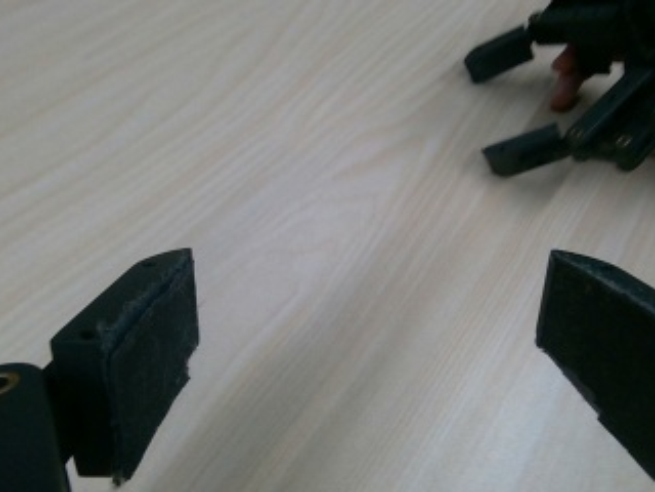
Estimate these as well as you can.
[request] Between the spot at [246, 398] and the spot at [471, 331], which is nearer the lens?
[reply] the spot at [246, 398]
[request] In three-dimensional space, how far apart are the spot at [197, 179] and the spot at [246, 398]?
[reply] 116 millimetres
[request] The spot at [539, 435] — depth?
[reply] 195 millimetres
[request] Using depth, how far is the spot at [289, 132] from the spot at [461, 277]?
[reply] 127 millimetres
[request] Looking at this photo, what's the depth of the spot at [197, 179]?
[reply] 235 millimetres
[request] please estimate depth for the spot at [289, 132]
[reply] 261 millimetres
